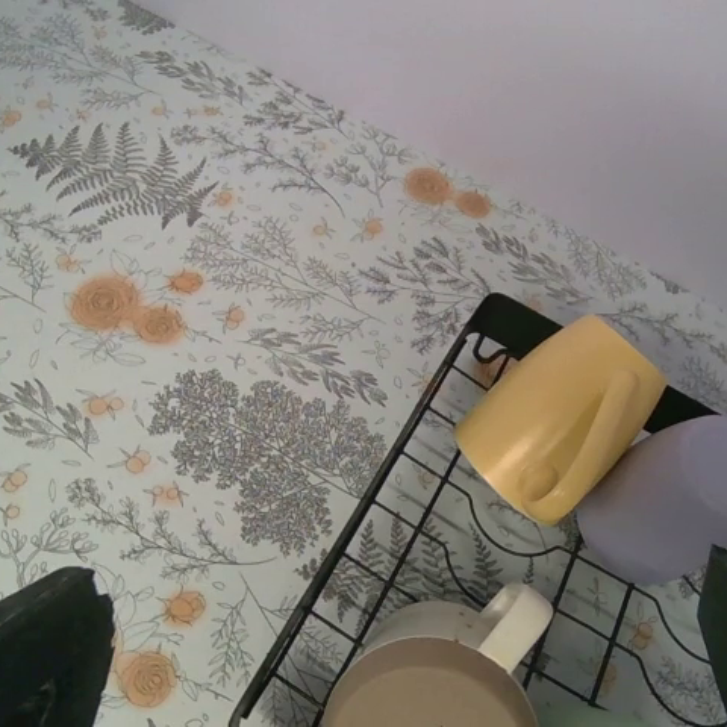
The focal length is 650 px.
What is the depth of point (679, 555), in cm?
33.4
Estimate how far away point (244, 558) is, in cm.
38.2
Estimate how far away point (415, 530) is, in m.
0.39
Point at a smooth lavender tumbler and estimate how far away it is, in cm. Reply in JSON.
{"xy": [683, 499], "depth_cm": 30.9}
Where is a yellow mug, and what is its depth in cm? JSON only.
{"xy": [549, 430], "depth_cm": 33.7}
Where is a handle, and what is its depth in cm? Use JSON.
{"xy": [518, 609], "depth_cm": 28.4}
